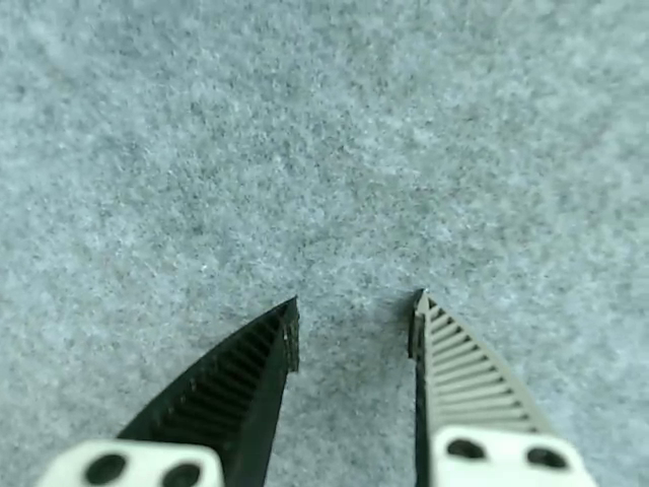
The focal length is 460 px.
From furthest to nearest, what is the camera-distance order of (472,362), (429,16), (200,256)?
(200,256) → (429,16) → (472,362)

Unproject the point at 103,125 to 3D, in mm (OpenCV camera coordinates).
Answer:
(-71, -38, 149)

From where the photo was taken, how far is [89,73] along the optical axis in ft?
0.479

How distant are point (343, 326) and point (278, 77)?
0.272 feet

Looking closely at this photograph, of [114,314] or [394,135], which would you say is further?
[114,314]

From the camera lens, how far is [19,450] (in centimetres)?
17.7

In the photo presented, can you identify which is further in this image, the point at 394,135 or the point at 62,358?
the point at 62,358

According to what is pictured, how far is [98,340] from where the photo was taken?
0.164 metres

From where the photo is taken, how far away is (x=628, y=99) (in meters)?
0.132

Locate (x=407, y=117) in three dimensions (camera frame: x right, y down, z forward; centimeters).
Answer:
(2.6, -3.8, 14.0)

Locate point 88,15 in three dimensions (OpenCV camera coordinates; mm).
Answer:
(-73, -71, 143)

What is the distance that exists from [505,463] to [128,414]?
14.2 cm

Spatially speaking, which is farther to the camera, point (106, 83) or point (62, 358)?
point (62, 358)

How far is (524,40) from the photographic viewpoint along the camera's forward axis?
0.132 meters

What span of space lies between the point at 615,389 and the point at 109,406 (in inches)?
6.91

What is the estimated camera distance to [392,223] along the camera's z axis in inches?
5.77

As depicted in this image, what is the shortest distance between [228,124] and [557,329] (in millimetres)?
124

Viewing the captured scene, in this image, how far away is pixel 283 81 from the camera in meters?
0.141

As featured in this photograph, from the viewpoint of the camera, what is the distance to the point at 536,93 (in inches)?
5.30

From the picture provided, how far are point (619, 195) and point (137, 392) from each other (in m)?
0.172

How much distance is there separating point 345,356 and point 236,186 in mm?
68

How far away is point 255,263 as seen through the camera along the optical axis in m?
0.154

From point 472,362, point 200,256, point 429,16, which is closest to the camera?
point 472,362
